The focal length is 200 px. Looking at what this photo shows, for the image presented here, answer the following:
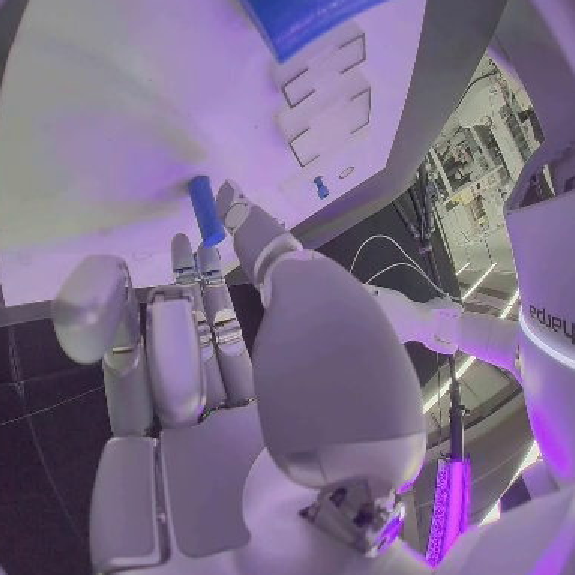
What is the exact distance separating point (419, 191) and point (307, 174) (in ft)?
2.35

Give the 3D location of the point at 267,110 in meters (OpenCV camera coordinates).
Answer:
(-0.011, -0.095, 0.114)

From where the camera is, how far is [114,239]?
12.8cm

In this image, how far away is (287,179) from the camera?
20.5cm

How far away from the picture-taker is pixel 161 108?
74 millimetres

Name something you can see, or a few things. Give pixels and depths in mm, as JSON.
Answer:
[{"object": "board", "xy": [107, 105], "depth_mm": 53}]

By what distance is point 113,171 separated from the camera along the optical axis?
8.1 cm

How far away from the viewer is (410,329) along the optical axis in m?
0.42

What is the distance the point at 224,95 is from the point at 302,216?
0.27 metres

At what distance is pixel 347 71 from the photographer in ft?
0.31

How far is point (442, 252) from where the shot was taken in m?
1.21

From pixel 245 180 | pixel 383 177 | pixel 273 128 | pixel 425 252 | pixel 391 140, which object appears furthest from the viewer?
pixel 425 252

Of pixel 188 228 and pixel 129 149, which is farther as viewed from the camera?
pixel 188 228

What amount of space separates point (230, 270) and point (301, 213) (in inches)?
7.72

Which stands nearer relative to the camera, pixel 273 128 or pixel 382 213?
pixel 273 128

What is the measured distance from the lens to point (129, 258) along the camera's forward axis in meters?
0.17

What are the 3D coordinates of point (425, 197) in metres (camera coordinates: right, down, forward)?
(0.506, -0.254, 0.613)

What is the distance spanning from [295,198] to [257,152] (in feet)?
0.38
